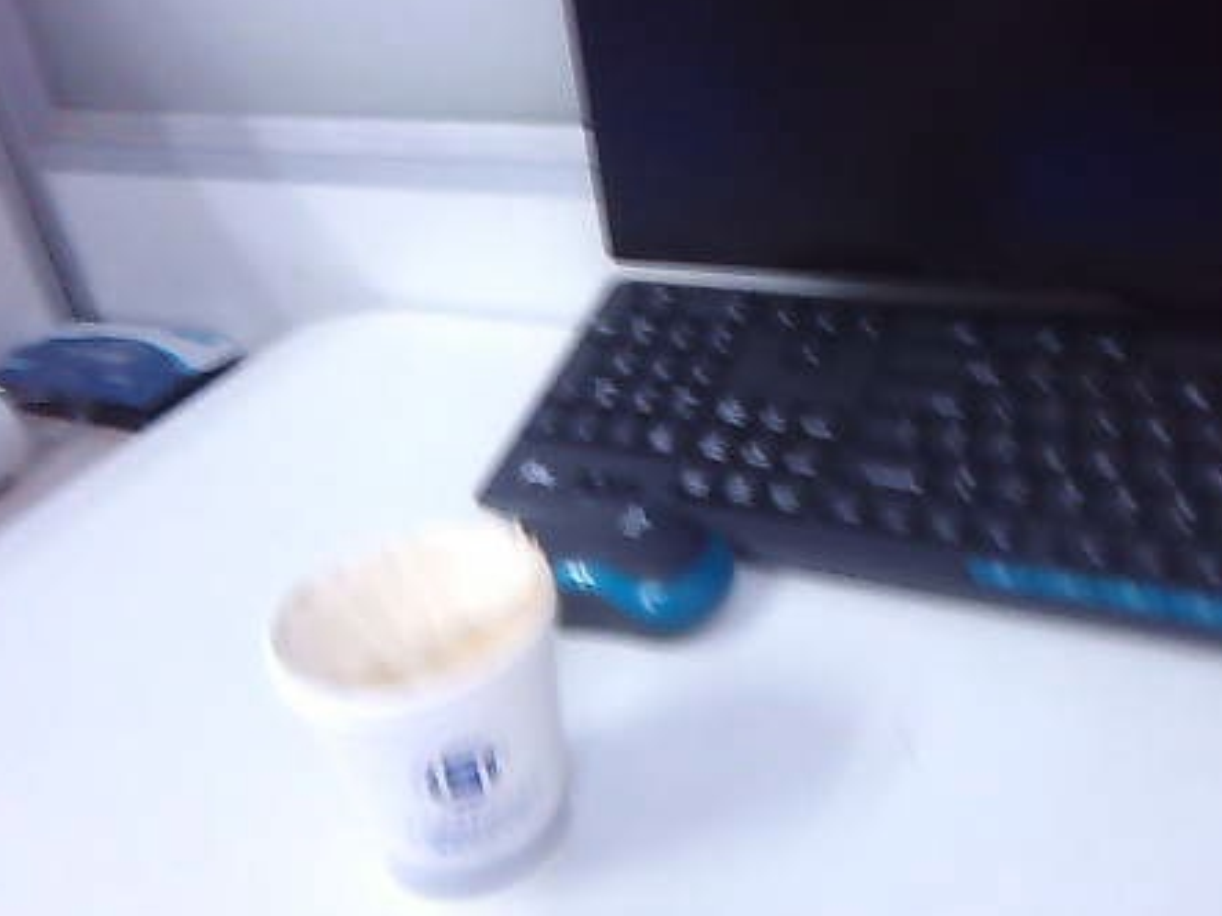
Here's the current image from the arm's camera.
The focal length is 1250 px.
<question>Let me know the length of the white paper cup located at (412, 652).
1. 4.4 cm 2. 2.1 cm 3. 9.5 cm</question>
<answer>3</answer>
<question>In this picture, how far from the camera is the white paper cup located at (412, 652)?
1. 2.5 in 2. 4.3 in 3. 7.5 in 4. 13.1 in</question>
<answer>4</answer>
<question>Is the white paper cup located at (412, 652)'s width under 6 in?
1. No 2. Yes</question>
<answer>2</answer>
